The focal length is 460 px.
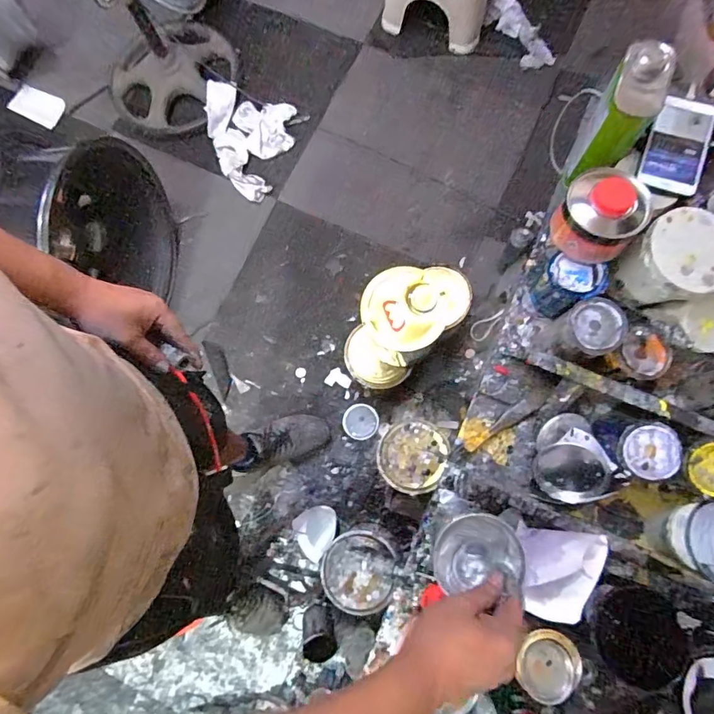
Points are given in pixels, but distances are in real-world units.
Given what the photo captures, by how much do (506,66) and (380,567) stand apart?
1534mm

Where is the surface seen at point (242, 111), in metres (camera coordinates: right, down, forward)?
(-0.350, -0.747, 1.395)

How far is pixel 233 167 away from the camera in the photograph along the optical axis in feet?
4.468

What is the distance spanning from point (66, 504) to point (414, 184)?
1.357m

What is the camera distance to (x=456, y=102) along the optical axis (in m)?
1.549

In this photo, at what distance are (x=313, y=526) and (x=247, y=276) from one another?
2.481 ft

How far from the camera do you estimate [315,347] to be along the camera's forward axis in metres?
1.297

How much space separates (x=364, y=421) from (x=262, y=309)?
1.480ft

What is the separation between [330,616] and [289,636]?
0.433 feet

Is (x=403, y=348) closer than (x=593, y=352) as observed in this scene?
No

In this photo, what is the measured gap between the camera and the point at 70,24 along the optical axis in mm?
1544

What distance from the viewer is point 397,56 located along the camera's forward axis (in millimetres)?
1544

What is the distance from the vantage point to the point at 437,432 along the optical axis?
3.391ft

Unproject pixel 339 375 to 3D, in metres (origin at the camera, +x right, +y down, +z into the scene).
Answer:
(-0.048, 0.052, 1.272)

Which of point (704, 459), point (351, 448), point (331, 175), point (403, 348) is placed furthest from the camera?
point (331, 175)

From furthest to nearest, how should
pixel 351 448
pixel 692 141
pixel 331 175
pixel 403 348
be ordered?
pixel 331 175 > pixel 351 448 > pixel 403 348 > pixel 692 141

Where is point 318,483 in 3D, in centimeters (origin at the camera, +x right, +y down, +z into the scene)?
(-10.4, 34.0, 122.9)

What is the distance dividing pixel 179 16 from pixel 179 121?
1.369 feet

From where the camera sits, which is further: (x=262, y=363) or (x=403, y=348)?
(x=262, y=363)

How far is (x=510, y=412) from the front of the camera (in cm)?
66.6

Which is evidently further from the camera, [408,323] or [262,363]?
[262,363]

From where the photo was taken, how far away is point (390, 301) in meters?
0.870

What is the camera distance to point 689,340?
1.934 ft
